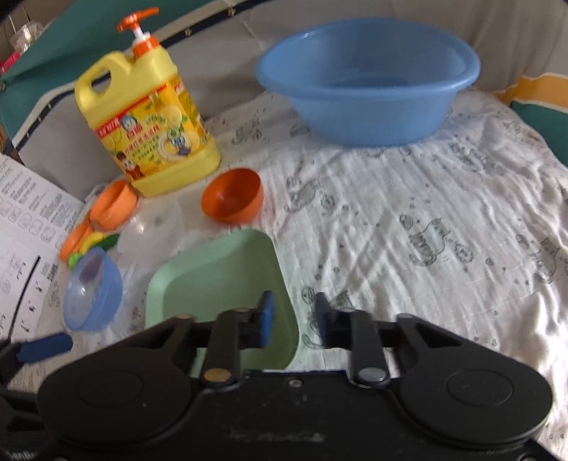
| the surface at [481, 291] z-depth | 15 cm |
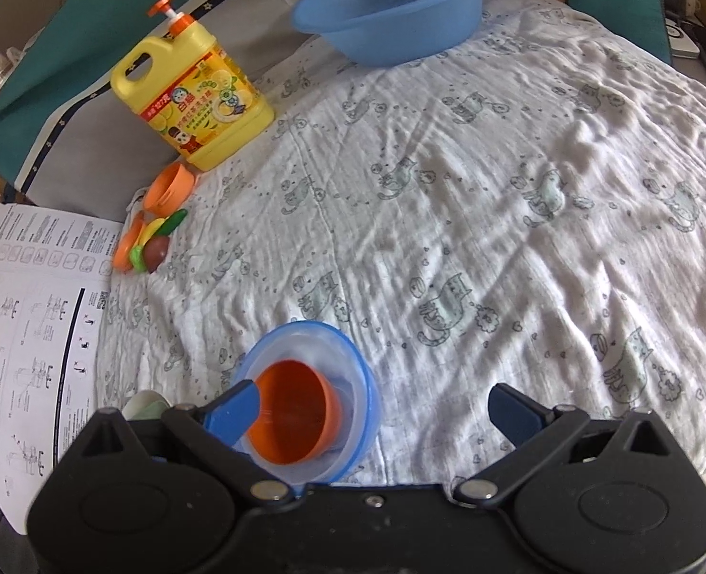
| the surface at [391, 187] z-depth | 29 cm |
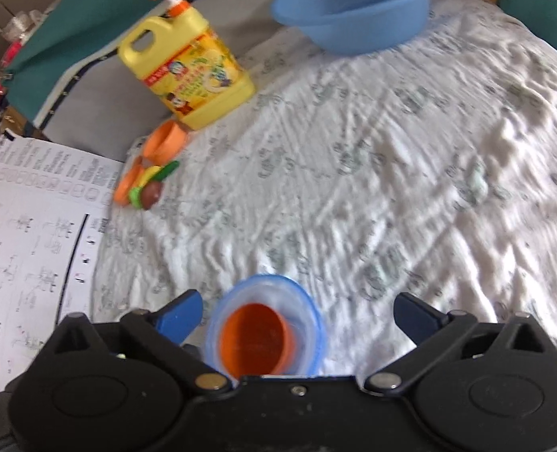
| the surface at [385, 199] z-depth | 25 cm |
